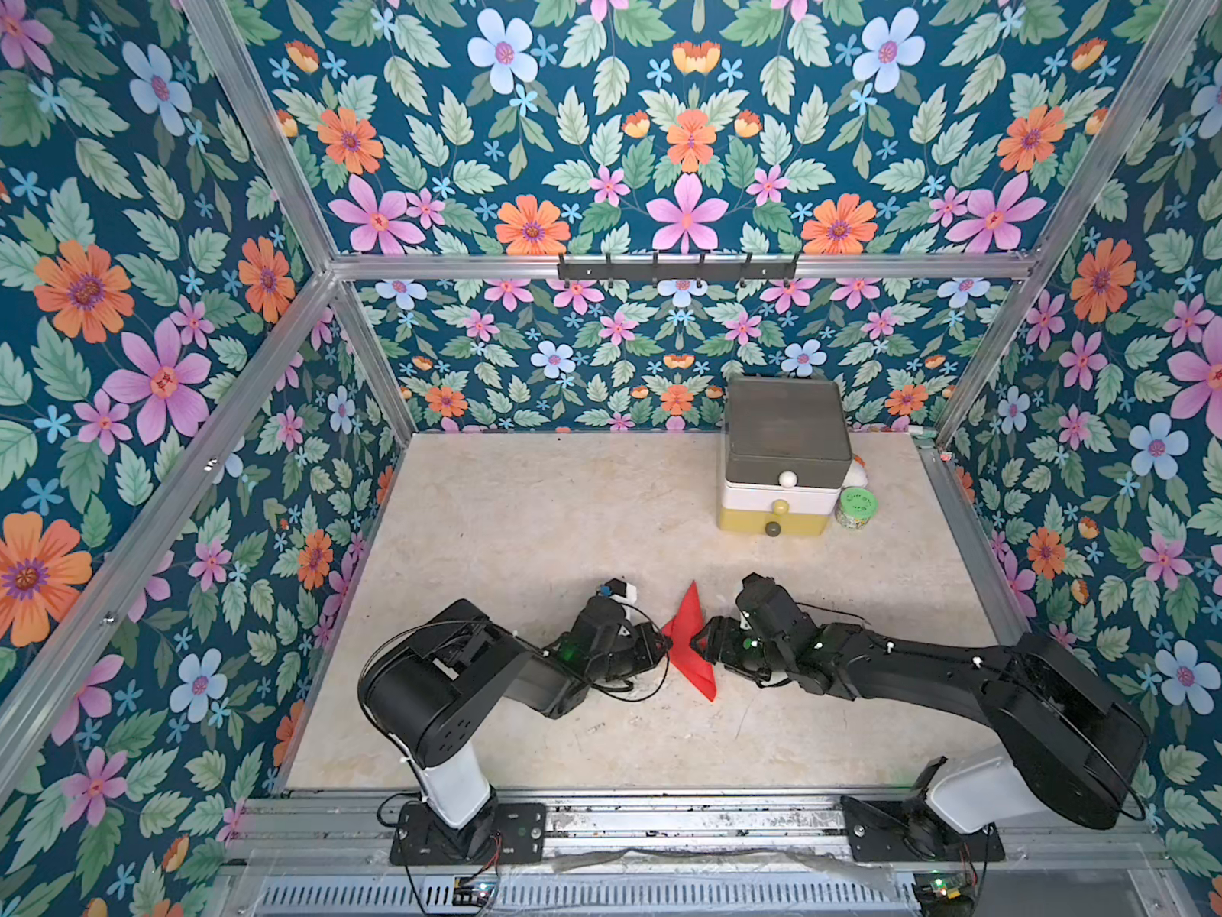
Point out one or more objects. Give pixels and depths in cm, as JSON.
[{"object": "small three-drawer cabinet", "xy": [787, 451], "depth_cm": 91.8}, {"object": "white orange object behind cabinet", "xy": [858, 474], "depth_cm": 109.5}, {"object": "black hook rail", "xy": [608, 270], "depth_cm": 94.6}, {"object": "green lidded jar", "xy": [856, 507], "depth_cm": 104.5}]
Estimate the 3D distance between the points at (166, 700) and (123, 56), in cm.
72.4
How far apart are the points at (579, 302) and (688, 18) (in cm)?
44.5
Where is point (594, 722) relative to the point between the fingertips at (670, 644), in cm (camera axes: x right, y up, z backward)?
-11.8, -9.7, 7.3
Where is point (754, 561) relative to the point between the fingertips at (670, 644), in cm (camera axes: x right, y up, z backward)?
15.9, 12.3, -10.5
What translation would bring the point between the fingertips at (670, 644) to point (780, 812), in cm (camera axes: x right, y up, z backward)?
14.7, -19.0, 14.9
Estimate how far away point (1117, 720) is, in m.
0.459
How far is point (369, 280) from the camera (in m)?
0.984
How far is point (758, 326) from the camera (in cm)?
106.6
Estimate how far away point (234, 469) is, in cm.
77.4
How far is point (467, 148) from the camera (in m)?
0.810
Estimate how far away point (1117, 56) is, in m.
0.742
